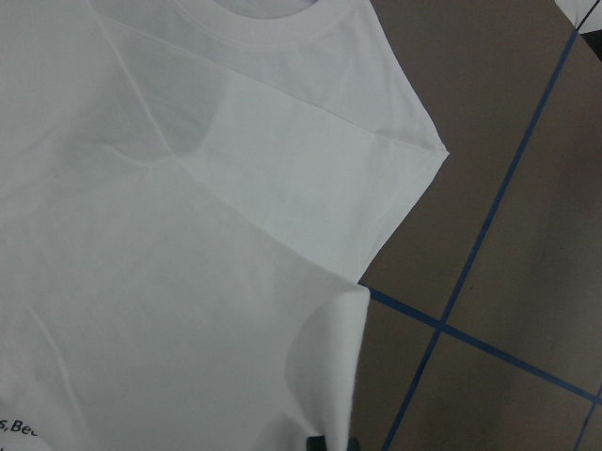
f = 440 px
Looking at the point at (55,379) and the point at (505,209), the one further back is the point at (505,209).
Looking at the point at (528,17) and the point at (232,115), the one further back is the point at (528,17).
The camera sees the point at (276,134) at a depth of 371 mm.
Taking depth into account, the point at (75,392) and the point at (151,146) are 192 mm apart.
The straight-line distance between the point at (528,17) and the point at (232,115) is 373 mm.
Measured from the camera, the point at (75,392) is 323 mm away.
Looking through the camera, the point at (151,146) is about 327 mm away.
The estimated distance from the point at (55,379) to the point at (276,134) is 253 mm.
